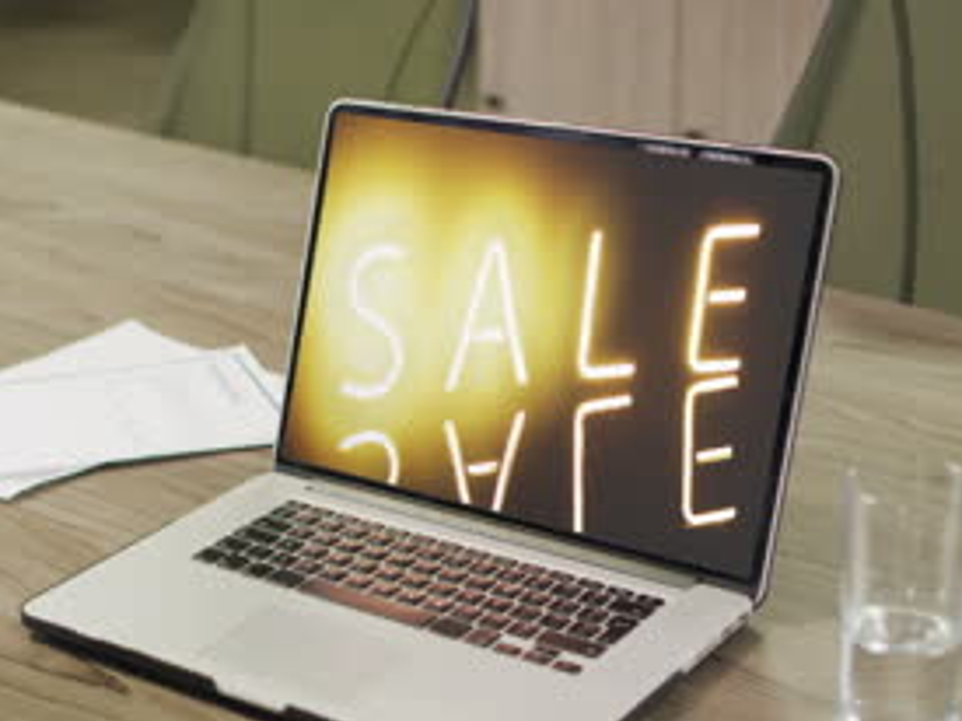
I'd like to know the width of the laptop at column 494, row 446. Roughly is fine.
About 0.4 meters
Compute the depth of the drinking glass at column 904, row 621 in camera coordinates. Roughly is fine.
About 1.4 meters
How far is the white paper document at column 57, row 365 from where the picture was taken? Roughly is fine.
About 1.9 meters
